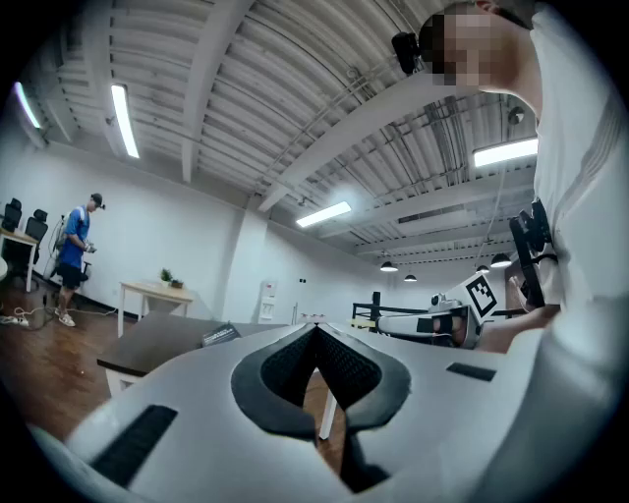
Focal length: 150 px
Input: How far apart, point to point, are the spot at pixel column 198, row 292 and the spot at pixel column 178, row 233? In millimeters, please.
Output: 1167
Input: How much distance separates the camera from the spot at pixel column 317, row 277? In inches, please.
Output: 169.4
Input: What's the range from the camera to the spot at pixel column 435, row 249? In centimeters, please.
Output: 454.1
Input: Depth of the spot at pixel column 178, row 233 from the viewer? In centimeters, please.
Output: 215.5
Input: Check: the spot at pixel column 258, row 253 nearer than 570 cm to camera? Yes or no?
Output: Yes
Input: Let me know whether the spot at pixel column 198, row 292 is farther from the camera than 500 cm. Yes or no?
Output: No
